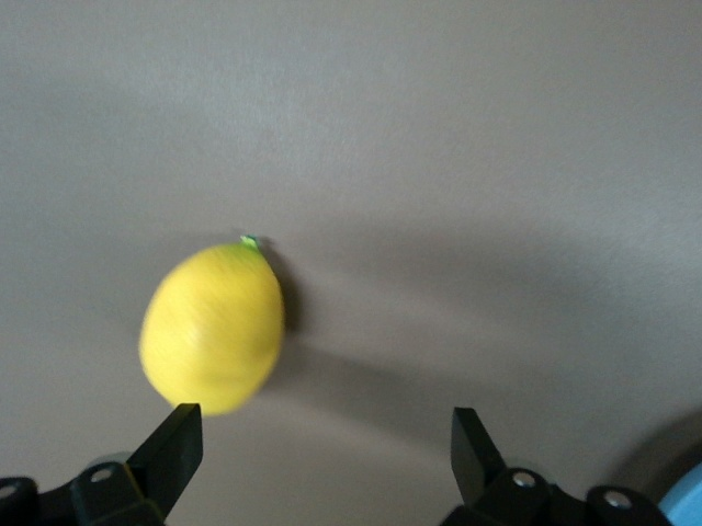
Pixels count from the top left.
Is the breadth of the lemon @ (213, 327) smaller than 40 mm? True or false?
false
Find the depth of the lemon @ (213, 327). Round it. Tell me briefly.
The lemon @ (213, 327) appears at a camera distance of 19 cm.
